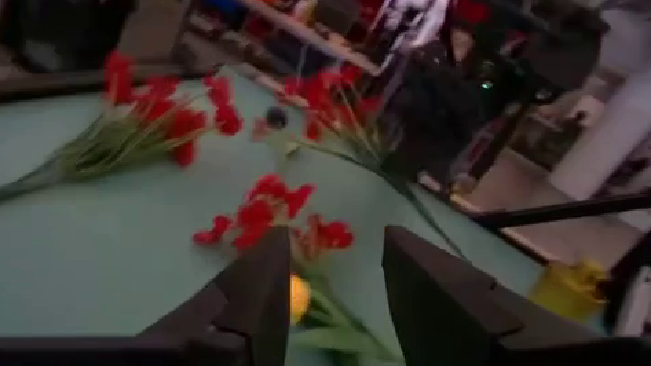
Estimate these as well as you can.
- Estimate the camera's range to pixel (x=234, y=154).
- 55 centimeters
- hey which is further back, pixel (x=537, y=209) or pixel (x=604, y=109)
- pixel (x=604, y=109)
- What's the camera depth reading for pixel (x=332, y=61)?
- 337 centimeters
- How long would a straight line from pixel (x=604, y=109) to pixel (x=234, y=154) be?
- 520 centimeters
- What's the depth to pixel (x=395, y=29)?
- 290 centimeters
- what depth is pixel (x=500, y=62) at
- 46 centimeters
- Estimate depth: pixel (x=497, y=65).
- 47 centimeters
